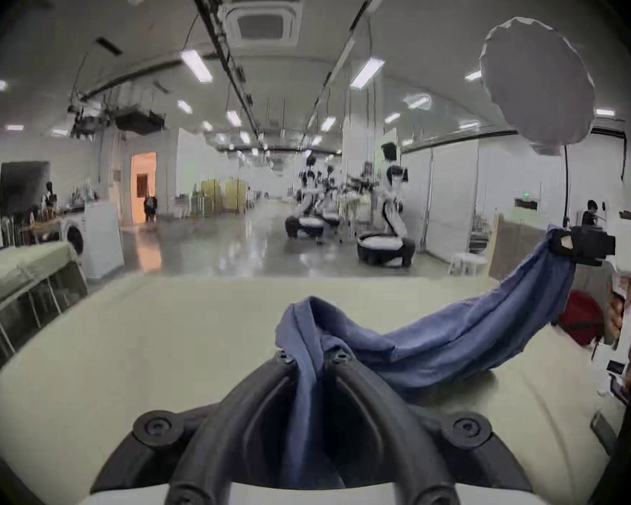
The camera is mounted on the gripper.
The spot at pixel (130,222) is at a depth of 197.3 inches.
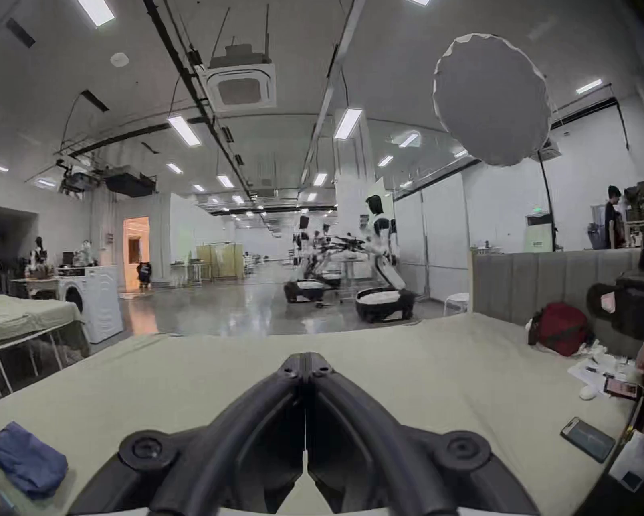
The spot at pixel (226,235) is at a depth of 317.7 inches.
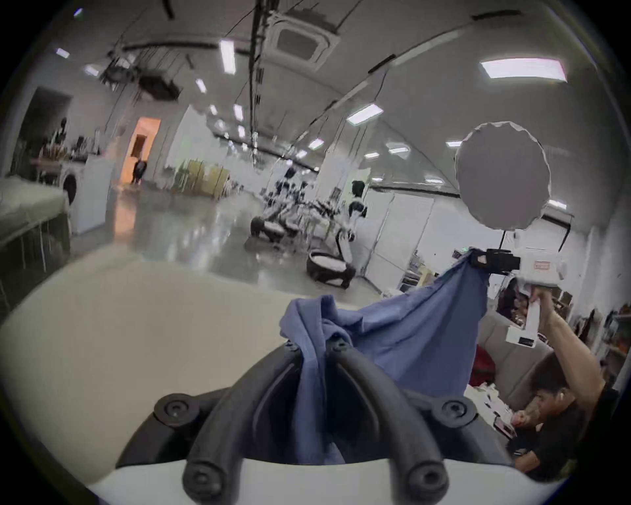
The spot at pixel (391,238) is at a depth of 124.8 inches.
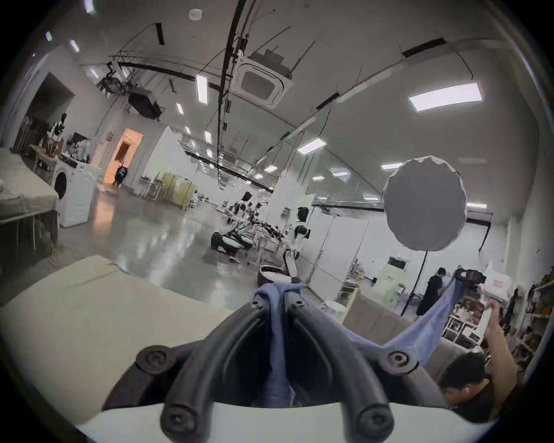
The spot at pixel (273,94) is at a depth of 96.2 inches.
